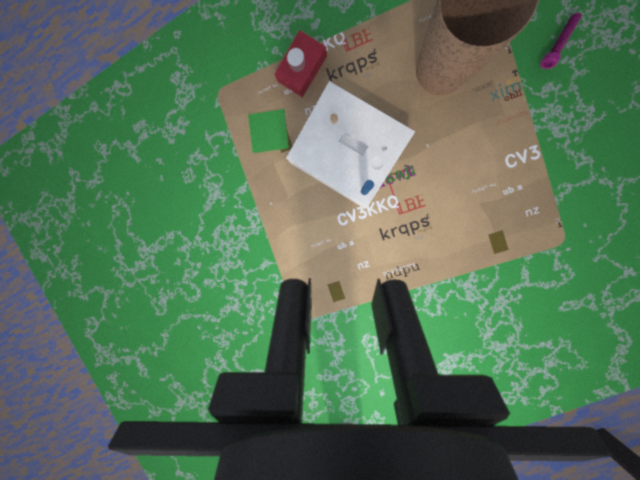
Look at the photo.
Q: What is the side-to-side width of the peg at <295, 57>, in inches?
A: 0.9
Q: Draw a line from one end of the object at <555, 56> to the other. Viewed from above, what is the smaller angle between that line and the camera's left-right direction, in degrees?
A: 63
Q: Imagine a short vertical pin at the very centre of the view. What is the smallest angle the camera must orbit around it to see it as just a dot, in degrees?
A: 8
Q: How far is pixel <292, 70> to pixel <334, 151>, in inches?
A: 5.5
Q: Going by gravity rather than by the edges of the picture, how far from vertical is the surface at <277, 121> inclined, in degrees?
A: 90
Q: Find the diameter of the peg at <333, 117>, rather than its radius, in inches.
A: 0.4
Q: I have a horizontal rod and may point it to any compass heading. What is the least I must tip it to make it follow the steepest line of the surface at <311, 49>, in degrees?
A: 0
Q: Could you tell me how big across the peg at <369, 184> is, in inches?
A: 0.5
